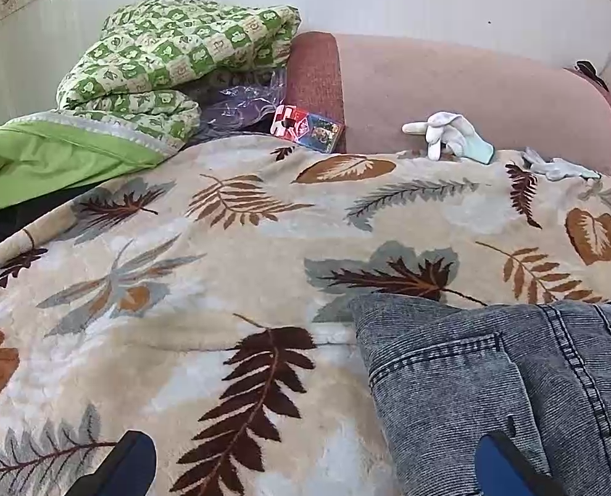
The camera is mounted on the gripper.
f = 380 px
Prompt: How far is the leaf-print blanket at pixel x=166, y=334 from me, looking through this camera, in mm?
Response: Looks like 266 millimeters.

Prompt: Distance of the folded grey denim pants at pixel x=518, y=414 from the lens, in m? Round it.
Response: Estimated at 0.15 meters.

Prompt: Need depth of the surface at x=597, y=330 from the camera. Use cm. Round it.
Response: Maybe 18 centimeters.

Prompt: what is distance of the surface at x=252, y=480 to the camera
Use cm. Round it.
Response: I'd estimate 18 centimeters.

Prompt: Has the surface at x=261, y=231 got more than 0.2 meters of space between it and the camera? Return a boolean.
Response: True

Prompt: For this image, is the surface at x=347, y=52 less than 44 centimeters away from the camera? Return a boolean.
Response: False

